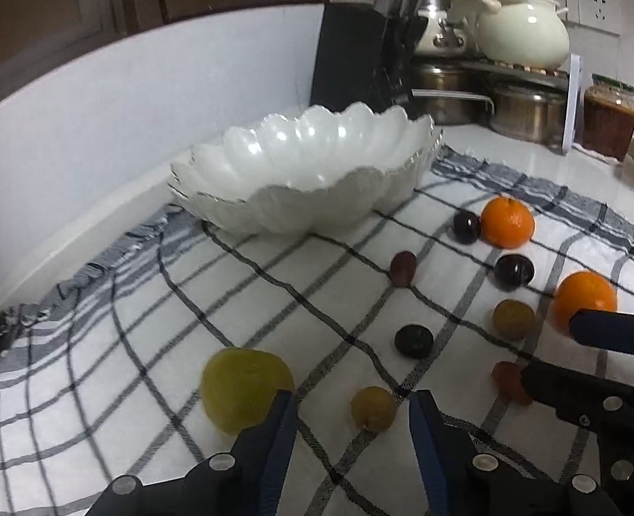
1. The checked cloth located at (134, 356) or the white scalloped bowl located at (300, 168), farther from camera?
white scalloped bowl
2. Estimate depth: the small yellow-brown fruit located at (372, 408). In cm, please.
14.7
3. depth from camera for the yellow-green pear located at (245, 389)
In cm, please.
14.1
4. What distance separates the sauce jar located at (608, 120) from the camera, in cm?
36.5
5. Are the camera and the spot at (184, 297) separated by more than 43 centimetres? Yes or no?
No
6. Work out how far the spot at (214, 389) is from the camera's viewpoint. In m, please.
0.143
